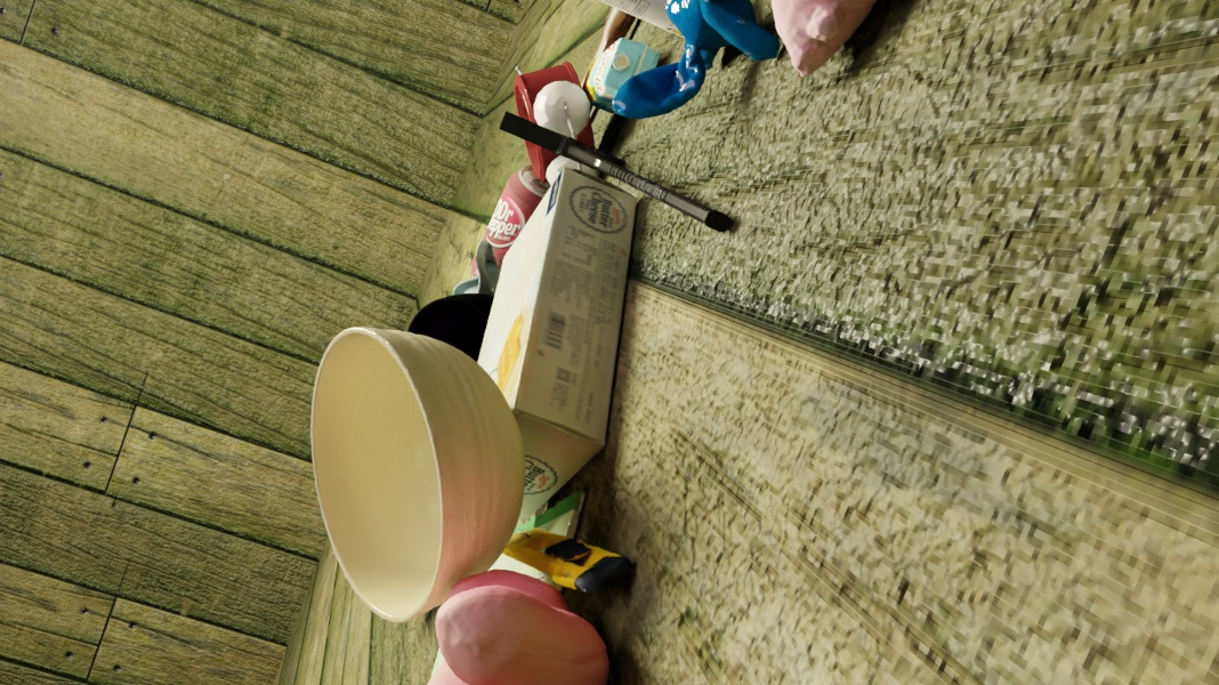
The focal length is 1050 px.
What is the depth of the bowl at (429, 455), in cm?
54.9
